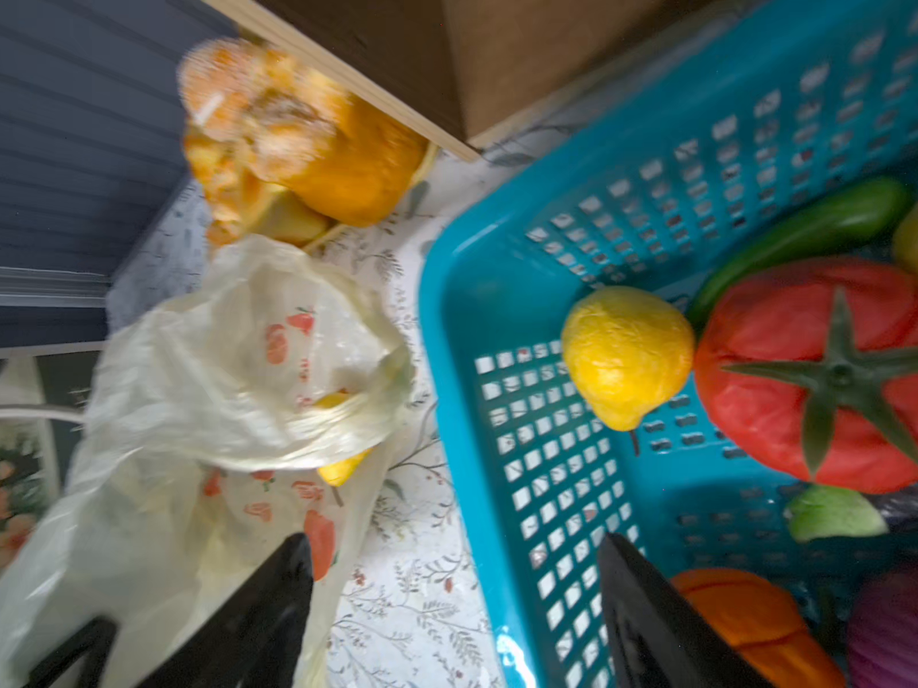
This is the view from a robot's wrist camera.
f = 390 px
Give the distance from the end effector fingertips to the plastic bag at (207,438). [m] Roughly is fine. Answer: Close to 0.14 meters.
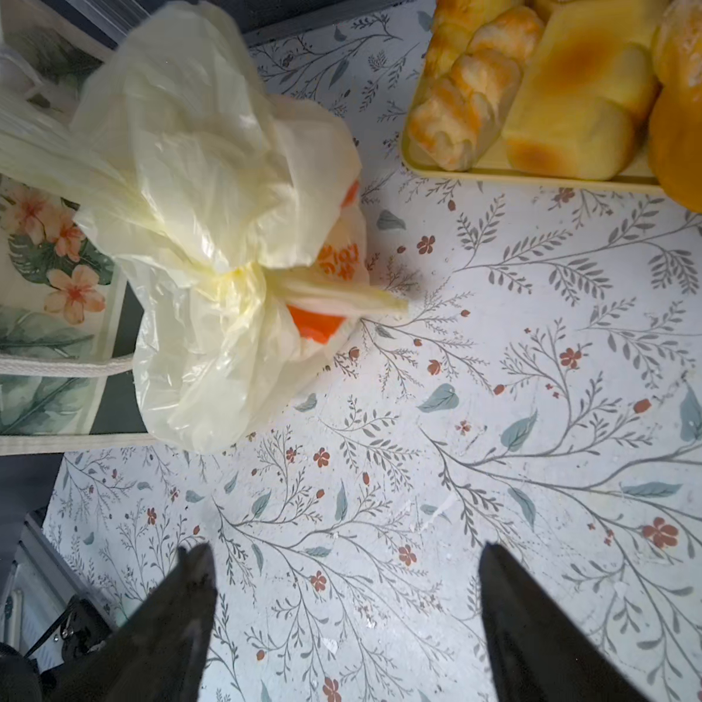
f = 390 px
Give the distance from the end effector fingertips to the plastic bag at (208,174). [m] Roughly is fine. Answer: Close to 0.17 meters.
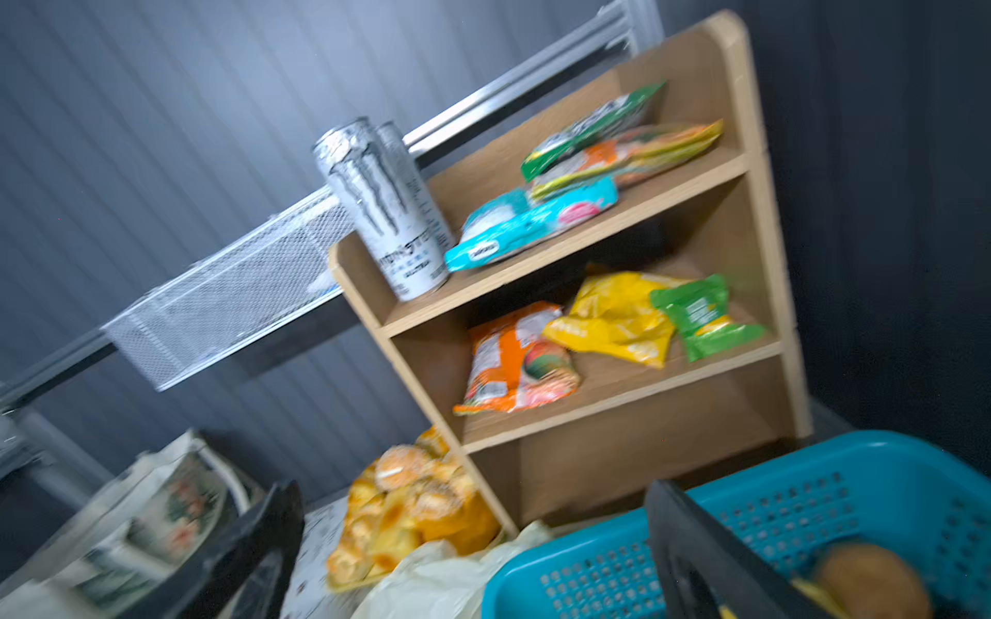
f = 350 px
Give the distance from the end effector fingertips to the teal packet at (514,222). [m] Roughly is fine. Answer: Close to 0.21 meters.
